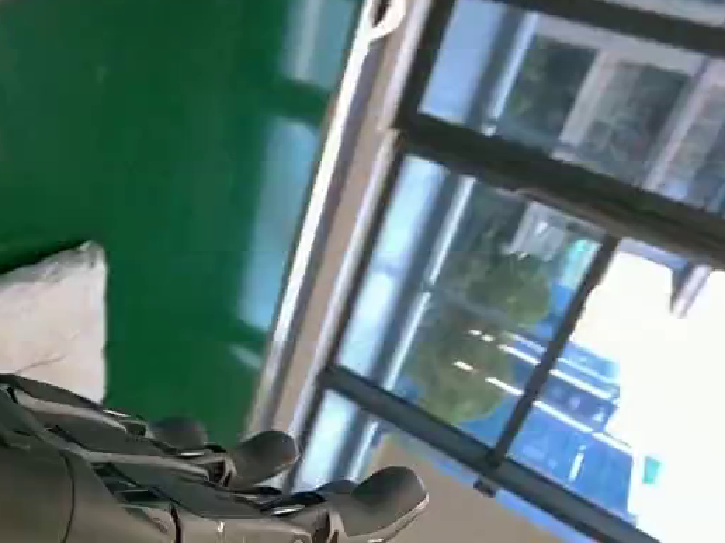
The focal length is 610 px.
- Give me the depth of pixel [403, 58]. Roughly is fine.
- Its depth is about 278 centimeters.
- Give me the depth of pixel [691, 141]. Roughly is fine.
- Its depth is about 256 centimeters.
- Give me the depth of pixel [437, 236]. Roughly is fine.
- Its depth is about 309 centimeters.
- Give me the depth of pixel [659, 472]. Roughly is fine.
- Its depth is about 291 centimeters.
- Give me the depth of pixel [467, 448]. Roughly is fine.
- Its depth is about 326 centimeters.
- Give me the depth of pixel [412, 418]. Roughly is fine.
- Its depth is about 335 centimeters.
